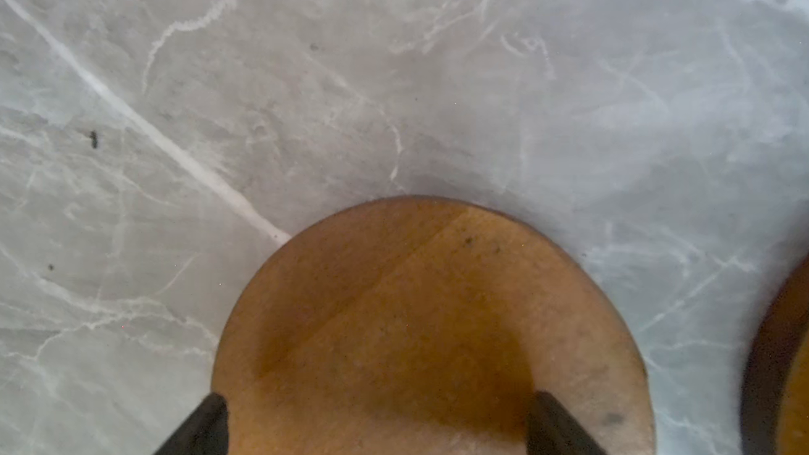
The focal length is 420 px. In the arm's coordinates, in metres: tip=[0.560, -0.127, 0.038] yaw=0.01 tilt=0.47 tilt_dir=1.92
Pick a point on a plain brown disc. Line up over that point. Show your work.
Plain brown disc: at (415, 307)
Where the gripper would land: (380, 399)
Offset right in the image: about 0.008 m
Offset up in the image: about 0.023 m
Image right, in the arm's axes = (cos(yaw), sin(yaw)) = (cos(0.01), sin(0.01)) = (1.000, 0.010)
Image up, in the arm's axes = (-sin(yaw), cos(yaw)) = (-0.010, 1.000)
Move = offset right * image right + offset up * image up = 0.008 * (1.000, 0.010) + 0.023 * (-0.010, 1.000) = (0.008, 0.023) m
Target = tip + move = (0.560, -0.127) + (0.008, 0.023) = (0.568, -0.104) m
Distance to move = sqrt(0.008^2 + 0.023^2) = 0.024 m
Lined up before the move (within 0.02 m)? 0.024 >= 0.02, so no
